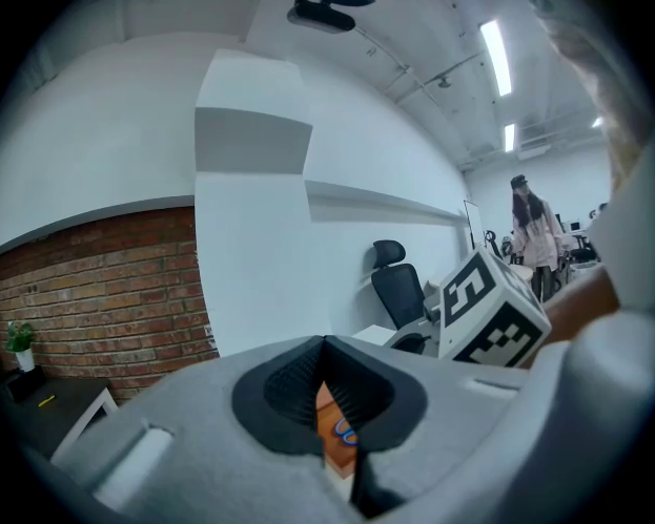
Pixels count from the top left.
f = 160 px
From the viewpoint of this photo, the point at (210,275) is 16.7 inches away.
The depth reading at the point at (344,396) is 3.3 inches.
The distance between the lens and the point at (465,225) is 110.5 inches.
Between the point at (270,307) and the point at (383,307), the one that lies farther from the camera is the point at (383,307).
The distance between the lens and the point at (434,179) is 63.9 inches.
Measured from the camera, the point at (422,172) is 55.8 inches away.
